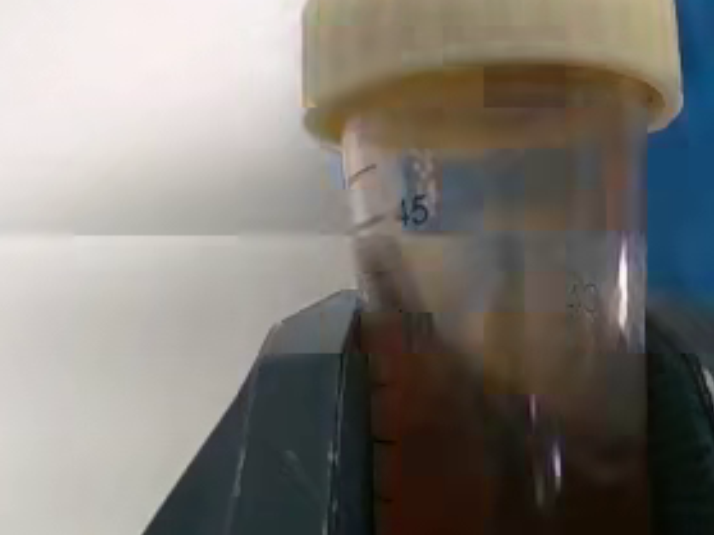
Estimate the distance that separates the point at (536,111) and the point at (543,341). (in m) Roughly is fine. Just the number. 0.02
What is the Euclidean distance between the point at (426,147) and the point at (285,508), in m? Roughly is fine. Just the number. 0.03
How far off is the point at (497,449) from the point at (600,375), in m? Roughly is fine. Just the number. 0.01
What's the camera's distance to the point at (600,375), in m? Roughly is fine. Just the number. 0.08
